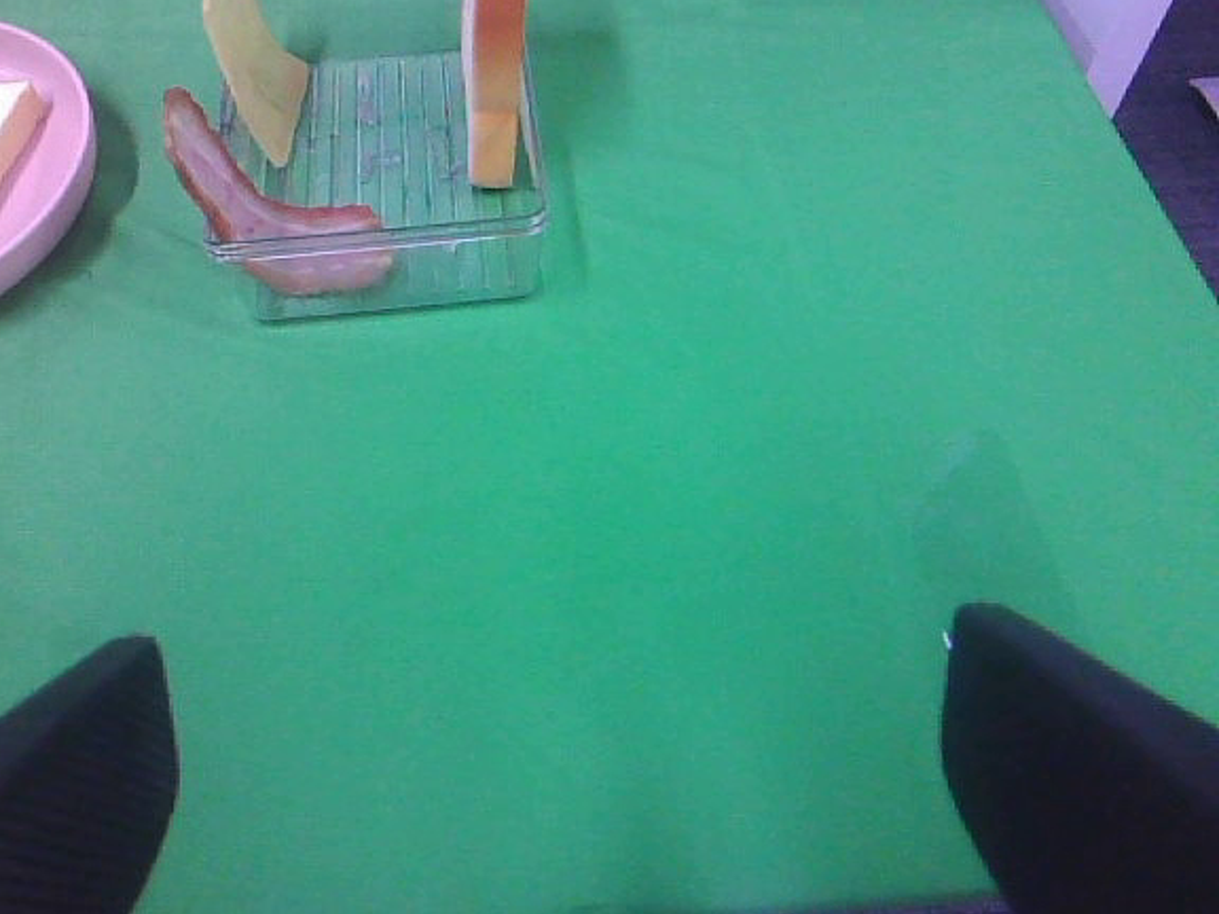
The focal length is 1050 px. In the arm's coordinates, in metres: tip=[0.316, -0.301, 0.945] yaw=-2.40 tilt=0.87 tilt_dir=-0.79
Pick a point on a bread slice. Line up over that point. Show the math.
Bread slice: at (496, 7)
Going straight down, the gripper lands at: (550, 881)
Offset right in the picture ≈ -0.019 m
Offset up in the picture ≈ 0.305 m
Picture right, in the arm's axes = (cos(yaw), sin(yaw)) = (cos(-2.40), sin(-2.40)) = (-0.737, -0.675)
Picture up, in the arm's axes = (-sin(yaw), cos(yaw)) = (0.675, -0.737)
Move = offset right × picture right + offset up × picture up = -0.019 × (-0.737, -0.675) + 0.305 × (0.675, -0.737) = (0.220, -0.212) m
New position = tip + move = (0.316, -0.301) + (0.220, -0.212) = (0.536, -0.513) m
Length of the move = √(0.220² + (-0.212)²) = 0.306 m
Lined up before the move (within 0.02 m)? 0.306 ≥ 0.02, so no
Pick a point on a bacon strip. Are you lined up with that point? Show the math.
Bacon strip: at (242, 214)
Going straight down, the gripper lands at: (550, 881)
Offset right in the picture ≈ -0.120 m
Offset up in the picture ≈ 0.243 m
Picture right, in the arm's axes = (cos(yaw), sin(yaw)) = (cos(-2.40), sin(-2.40)) = (-0.737, -0.675)
Picture up, in the arm's axes = (-sin(yaw), cos(yaw)) = (0.675, -0.737)
Move = offset right × picture right + offset up × picture up = -0.120 × (-0.737, -0.675) + 0.243 × (0.675, -0.737) = (0.252, -0.098) m
New position = tip + move = (0.316, -0.301) + (0.252, -0.098) = (0.568, -0.399) m
Length of the move = √(0.252² + (-0.098)²) = 0.270 m
Lined up (within 0.02 m)? 0.270 ≥ 0.02, so no
